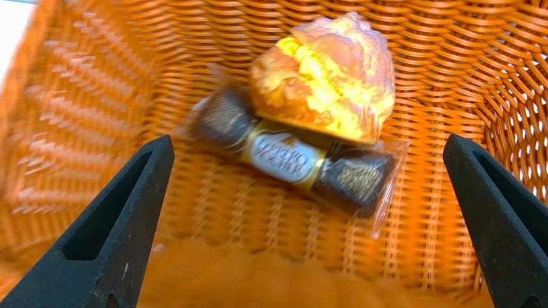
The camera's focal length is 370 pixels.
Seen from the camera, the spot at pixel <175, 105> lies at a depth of 25.7 cm.
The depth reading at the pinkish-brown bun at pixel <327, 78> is 19.4 cm.
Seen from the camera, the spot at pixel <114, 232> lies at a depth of 8.0 cm.
